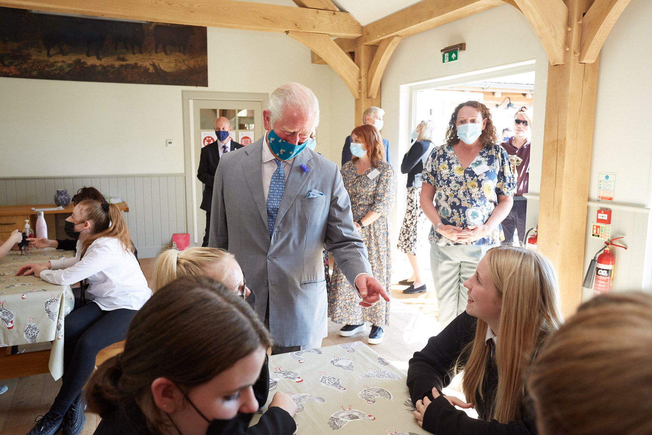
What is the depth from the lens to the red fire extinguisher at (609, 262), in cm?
295.5
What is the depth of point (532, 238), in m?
3.447
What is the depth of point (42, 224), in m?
3.334
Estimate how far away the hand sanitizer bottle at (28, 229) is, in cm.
329.6
